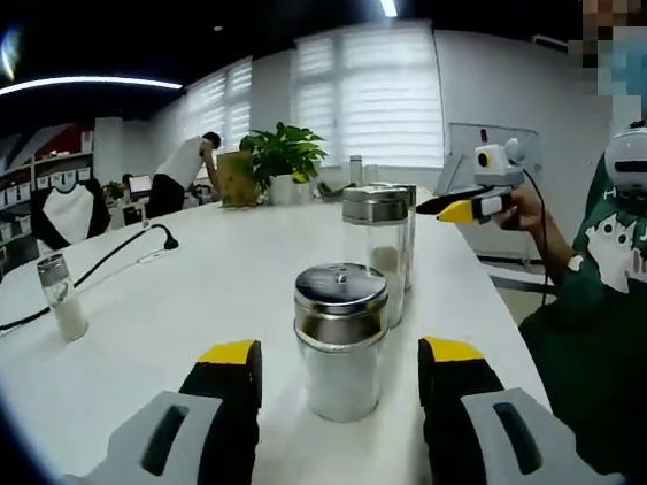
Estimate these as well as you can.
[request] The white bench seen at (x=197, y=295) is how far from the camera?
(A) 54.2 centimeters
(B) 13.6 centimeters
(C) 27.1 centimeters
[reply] C
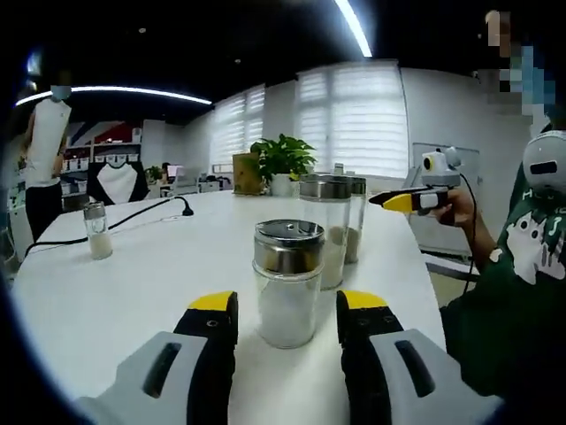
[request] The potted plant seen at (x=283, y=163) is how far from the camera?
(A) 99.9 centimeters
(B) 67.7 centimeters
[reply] A
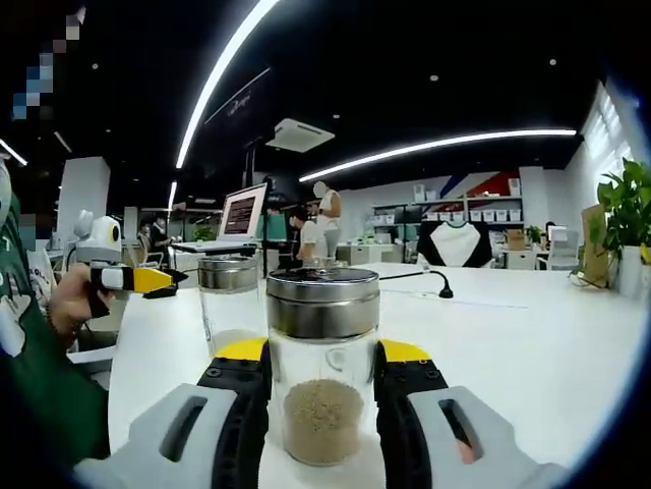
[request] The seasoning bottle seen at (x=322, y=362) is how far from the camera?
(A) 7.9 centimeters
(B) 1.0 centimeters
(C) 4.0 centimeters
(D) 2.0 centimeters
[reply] A
